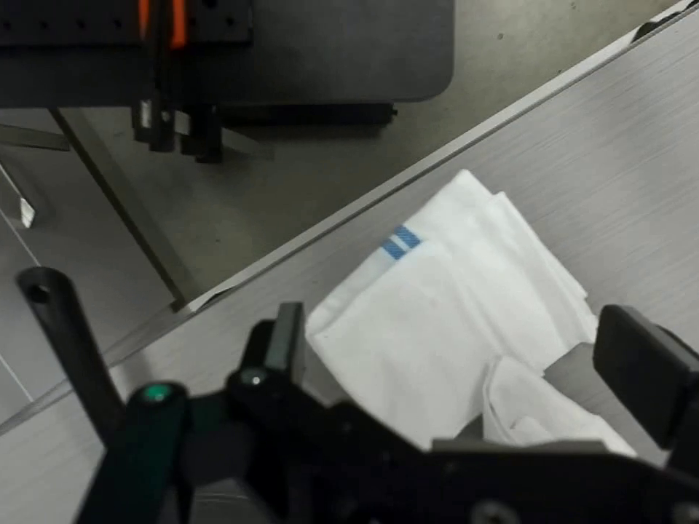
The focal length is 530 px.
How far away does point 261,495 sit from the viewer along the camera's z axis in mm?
112

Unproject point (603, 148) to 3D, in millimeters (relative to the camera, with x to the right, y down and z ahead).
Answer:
(195, -87, 410)

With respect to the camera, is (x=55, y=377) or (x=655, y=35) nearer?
(x=655, y=35)

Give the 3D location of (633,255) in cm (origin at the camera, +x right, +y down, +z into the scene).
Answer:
(22.4, -0.5, 42.3)

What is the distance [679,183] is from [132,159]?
1342 mm

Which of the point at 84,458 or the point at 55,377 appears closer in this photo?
the point at 84,458

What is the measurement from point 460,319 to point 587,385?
4.90 inches

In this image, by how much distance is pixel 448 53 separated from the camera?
15.48 inches

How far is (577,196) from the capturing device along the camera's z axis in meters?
0.42

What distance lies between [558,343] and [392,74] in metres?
0.25

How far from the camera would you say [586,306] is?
0.42m

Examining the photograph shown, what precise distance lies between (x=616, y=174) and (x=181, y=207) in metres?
1.24

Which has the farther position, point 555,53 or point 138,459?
point 555,53

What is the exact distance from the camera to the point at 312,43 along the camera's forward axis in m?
0.40

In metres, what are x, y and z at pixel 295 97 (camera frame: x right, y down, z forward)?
(-0.040, -0.123, 0.402)

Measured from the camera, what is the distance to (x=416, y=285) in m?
0.42

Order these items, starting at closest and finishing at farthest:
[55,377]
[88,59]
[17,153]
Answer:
[88,59]
[55,377]
[17,153]

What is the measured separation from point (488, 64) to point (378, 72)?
1.12 meters

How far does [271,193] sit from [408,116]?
417 millimetres

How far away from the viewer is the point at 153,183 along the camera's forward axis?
1451mm

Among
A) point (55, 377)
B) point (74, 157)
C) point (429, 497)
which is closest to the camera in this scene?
point (429, 497)

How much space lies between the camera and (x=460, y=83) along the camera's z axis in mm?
1404

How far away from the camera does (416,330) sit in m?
0.42
